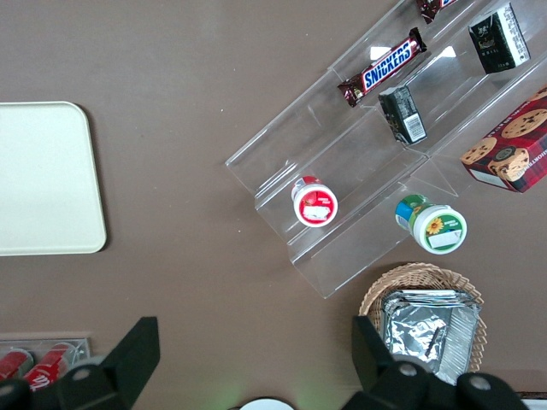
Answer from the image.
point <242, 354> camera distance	65.8 centimetres
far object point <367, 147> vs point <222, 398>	Point <222, 398>
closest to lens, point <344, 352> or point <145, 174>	Point <145, 174>
